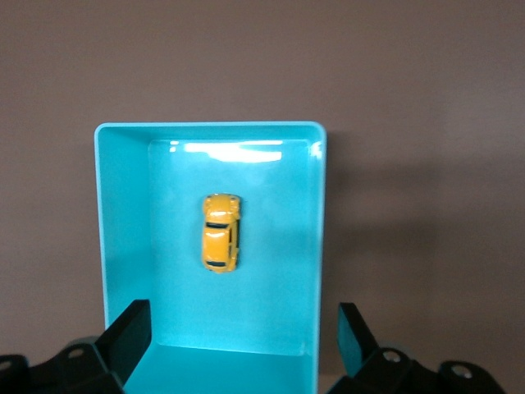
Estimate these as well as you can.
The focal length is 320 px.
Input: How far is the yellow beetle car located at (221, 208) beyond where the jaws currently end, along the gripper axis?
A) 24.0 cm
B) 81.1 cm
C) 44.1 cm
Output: A
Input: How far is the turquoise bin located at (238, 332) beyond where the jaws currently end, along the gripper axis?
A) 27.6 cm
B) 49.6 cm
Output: A
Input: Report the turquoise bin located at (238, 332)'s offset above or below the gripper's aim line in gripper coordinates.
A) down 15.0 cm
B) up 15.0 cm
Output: A
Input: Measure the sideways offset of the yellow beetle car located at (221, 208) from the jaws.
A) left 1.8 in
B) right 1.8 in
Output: A
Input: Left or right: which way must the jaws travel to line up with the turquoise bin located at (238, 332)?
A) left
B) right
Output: A
